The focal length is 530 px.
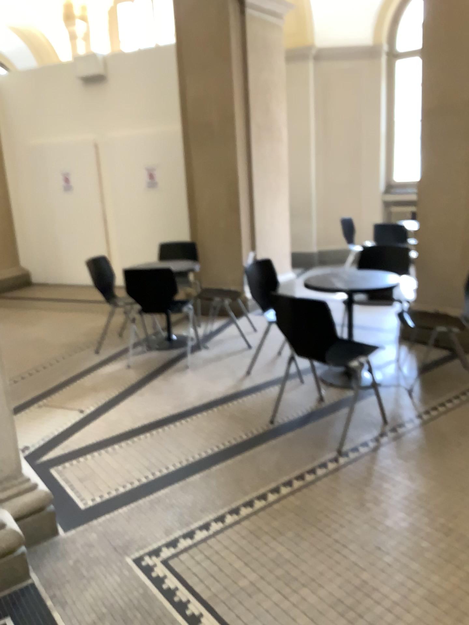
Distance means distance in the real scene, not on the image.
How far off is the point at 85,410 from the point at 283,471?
1.51 m

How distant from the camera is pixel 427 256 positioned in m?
4.44

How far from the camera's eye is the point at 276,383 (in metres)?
3.76

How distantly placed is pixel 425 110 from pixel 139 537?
146 inches

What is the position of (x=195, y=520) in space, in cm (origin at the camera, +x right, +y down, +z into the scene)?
(-17, 91, 230)

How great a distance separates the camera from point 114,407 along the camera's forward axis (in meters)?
3.51

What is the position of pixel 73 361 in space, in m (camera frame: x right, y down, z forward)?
(-1.38, 0.43, 4.51)

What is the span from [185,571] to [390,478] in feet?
3.57

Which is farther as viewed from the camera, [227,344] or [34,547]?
[227,344]

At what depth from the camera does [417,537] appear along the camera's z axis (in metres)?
2.12

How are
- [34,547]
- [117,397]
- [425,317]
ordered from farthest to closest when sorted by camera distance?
[117,397]
[425,317]
[34,547]

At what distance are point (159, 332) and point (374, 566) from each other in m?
3.24

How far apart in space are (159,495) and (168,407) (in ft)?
3.33

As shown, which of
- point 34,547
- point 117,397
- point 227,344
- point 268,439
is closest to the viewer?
point 34,547

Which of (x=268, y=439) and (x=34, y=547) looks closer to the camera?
(x=34, y=547)

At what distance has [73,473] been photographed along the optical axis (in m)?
2.73

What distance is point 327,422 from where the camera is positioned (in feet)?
10.3

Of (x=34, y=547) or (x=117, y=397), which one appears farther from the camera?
(x=117, y=397)

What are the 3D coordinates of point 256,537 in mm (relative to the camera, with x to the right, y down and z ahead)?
(86, 932, 2174)

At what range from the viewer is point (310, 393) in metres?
3.54

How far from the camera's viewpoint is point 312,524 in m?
2.23

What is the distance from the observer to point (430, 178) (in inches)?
168

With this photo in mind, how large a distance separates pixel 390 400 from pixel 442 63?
2.63 m
